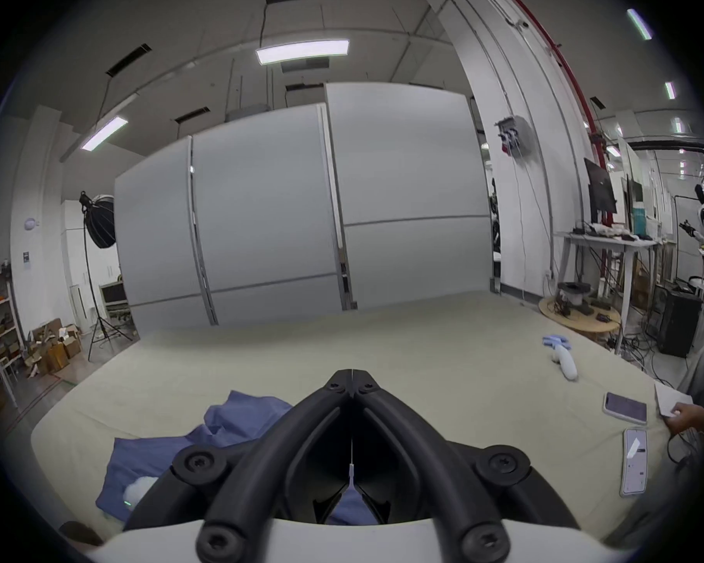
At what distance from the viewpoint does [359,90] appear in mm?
1209

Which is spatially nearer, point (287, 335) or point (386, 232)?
point (287, 335)

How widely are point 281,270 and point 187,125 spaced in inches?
311.62

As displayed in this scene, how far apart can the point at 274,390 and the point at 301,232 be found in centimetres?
106.2

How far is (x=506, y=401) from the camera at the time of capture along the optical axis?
0.37 metres

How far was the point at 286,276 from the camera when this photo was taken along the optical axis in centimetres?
142.9

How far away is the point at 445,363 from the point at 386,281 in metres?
0.97

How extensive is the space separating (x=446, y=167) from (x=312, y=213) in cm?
103.7

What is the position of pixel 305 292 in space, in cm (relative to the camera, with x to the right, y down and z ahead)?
(-31.6, 7.2, 146.1)

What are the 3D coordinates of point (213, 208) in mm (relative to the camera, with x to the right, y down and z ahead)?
(-959, -508, 1283)

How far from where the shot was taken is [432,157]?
1.37 metres

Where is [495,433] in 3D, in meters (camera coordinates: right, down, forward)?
(0.277, 0.293, 0.297)

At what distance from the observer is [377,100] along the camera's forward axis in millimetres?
1241

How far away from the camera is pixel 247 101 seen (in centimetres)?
465.7

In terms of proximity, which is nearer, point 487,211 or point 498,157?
point 487,211

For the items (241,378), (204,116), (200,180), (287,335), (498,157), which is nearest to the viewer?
(241,378)

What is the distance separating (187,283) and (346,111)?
5.545ft

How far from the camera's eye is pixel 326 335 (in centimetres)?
84.1

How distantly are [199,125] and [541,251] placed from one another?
9282mm

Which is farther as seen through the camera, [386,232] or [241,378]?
[386,232]

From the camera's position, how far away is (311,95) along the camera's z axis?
5.27 m

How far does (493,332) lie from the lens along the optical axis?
66.3 centimetres

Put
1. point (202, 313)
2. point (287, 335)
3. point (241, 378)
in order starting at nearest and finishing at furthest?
point (241, 378) < point (287, 335) < point (202, 313)
